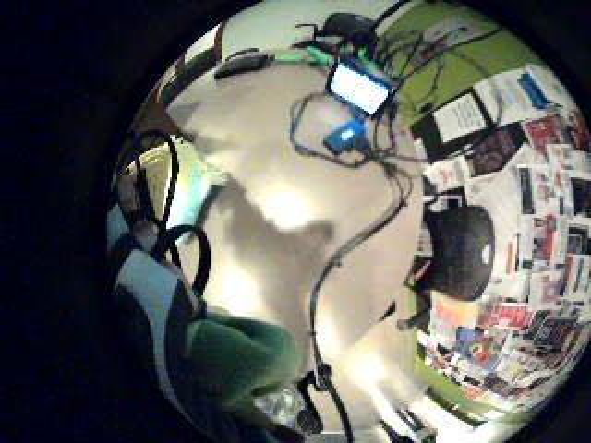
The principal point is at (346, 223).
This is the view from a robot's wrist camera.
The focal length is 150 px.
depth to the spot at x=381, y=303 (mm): 296
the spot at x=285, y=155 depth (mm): 239
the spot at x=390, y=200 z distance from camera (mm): 308
